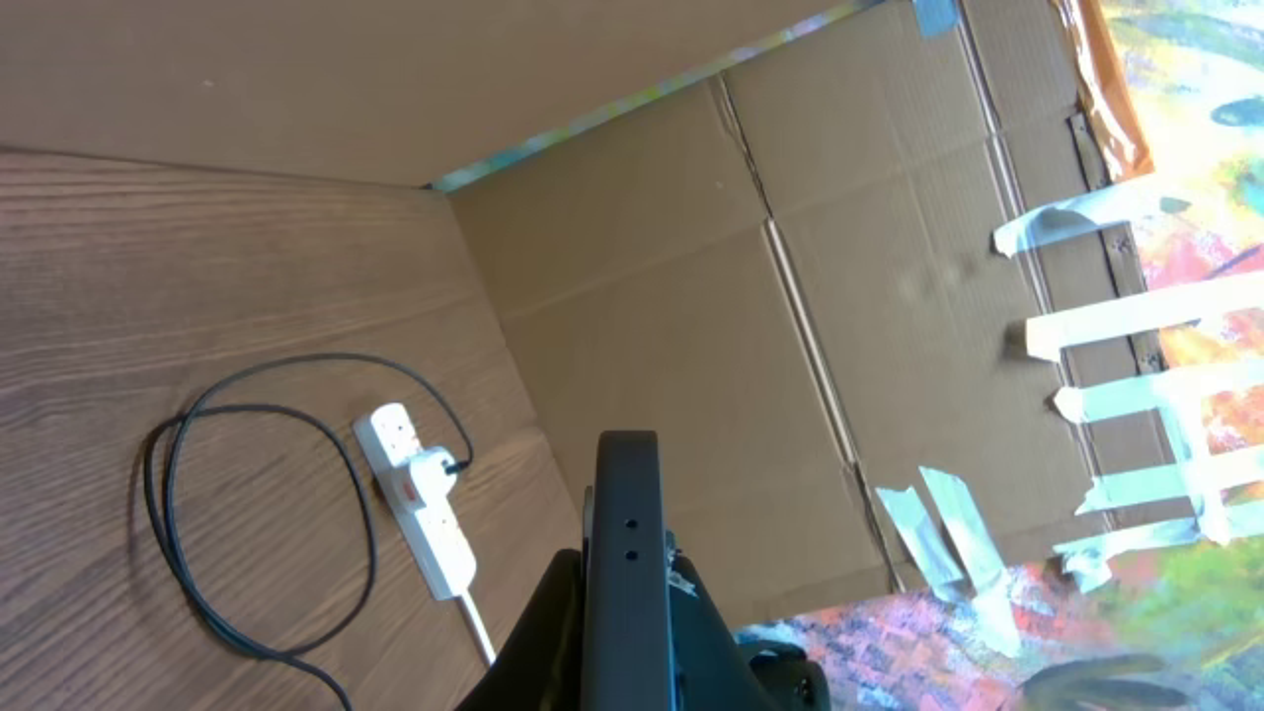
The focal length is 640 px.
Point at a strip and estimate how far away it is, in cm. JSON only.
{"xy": [1112, 206], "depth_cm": 81.7}
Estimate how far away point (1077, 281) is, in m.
0.84
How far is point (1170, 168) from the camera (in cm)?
80.9
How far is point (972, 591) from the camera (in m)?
0.97
